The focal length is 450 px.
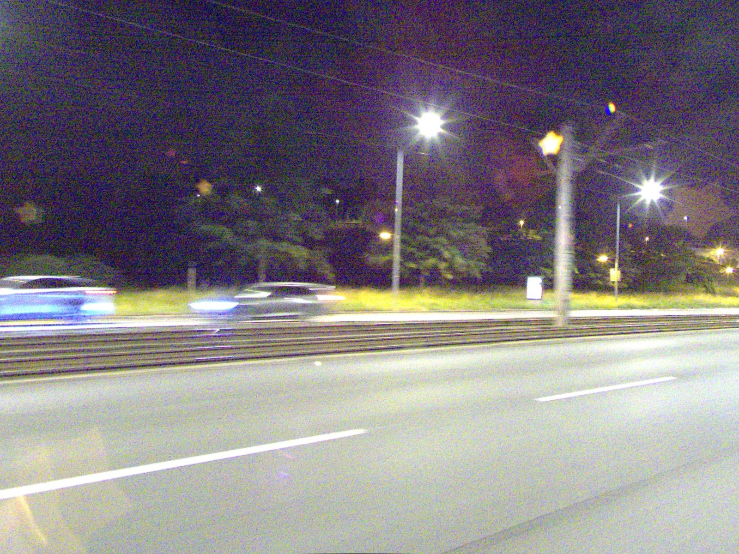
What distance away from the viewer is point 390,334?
1168cm

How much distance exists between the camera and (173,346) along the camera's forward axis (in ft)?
29.0

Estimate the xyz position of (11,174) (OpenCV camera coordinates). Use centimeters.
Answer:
(-4247, -1164, 5319)

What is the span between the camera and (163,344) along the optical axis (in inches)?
346

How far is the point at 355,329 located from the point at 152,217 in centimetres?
3342

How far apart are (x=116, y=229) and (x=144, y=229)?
7.52 feet

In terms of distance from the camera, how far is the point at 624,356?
8.91 metres

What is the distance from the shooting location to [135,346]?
846cm

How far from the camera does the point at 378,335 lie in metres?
11.4

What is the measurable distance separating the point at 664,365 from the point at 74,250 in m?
43.6

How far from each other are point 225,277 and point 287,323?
1415 inches

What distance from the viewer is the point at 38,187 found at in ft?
181

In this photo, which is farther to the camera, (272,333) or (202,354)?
(272,333)

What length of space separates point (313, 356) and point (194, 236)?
132 feet

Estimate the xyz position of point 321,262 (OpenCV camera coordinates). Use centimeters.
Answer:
(-396, -115, 3719)

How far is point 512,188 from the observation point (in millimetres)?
50537

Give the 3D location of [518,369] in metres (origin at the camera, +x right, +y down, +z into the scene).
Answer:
(2.39, 1.43, 7.33)

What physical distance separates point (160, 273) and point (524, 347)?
39.7 m

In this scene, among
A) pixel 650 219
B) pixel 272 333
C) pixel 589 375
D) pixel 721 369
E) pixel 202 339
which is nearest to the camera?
pixel 589 375

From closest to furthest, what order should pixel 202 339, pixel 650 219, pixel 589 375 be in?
pixel 589 375
pixel 202 339
pixel 650 219

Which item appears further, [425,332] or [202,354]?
[425,332]

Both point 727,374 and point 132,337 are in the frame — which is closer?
point 727,374

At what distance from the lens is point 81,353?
799cm
